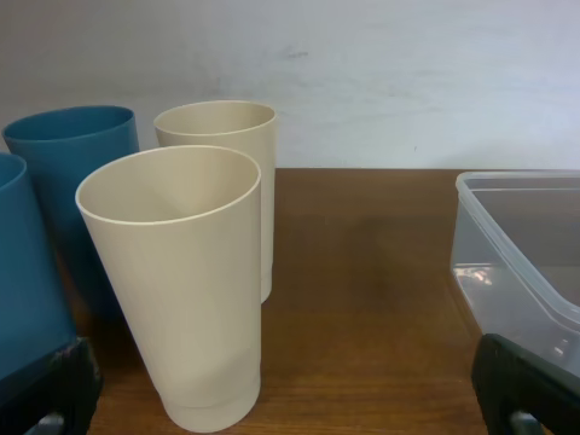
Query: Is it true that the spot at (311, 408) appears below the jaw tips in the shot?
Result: Yes.
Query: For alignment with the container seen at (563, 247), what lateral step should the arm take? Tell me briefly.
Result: About 27.1 centimeters to the right.
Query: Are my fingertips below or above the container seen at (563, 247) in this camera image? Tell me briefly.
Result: The fingertips appear below the container seen at (563, 247) in the camera image.
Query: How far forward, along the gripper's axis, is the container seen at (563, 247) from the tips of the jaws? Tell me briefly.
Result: Approximately 26.5 centimeters.
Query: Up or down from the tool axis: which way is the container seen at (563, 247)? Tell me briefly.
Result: The gripper should go down.
